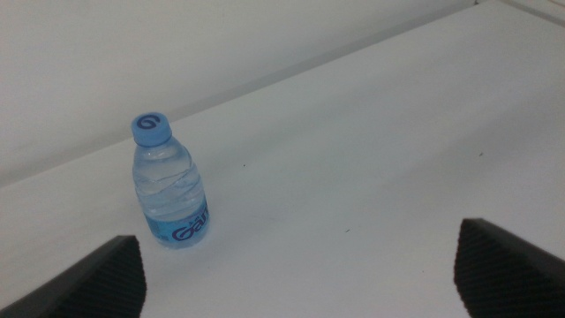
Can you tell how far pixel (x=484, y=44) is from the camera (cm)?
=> 73.2 cm
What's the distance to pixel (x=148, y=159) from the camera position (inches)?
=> 14.2 in
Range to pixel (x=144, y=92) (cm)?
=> 61.3 cm
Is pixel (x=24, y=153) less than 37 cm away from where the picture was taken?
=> No
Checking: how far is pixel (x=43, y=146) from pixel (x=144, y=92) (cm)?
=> 16.0 cm
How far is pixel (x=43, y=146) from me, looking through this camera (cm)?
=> 57.5 cm
